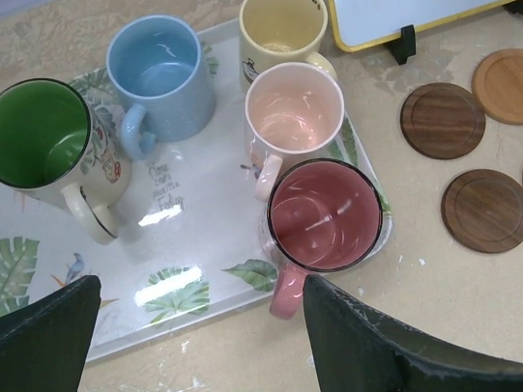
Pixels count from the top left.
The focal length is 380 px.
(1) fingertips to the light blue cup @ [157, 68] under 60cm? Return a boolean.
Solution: true
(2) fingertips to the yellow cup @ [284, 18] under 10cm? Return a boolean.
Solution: false
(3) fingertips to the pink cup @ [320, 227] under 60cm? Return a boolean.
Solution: true
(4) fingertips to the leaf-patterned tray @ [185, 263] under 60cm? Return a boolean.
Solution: true
